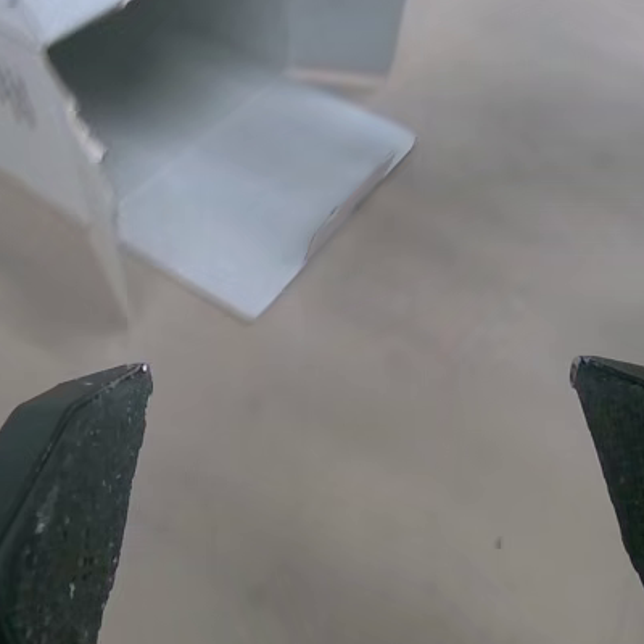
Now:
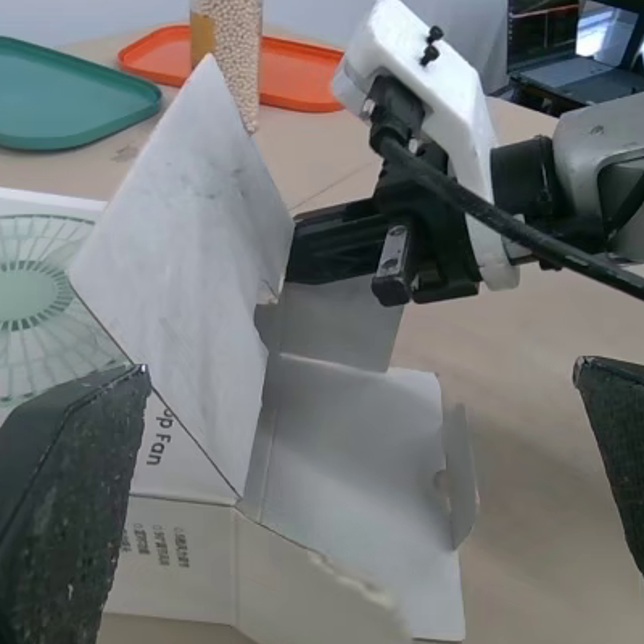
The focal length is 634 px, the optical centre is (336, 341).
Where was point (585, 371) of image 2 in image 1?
on the gripper
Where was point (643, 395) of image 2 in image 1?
on the gripper
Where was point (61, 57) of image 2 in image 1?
out of view
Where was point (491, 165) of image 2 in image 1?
out of view
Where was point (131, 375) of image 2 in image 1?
on the gripper
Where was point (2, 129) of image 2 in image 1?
out of view
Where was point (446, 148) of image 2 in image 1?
out of view
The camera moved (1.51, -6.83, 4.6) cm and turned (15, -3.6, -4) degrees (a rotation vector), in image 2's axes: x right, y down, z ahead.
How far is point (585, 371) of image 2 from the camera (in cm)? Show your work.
Match in image 1: it moves with the camera, so can't triangulate
Estimated depth: about 9.8 cm
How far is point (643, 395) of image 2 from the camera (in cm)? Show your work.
Match in image 1: it moves with the camera, so can't triangulate
Estimated depth: about 8.2 cm
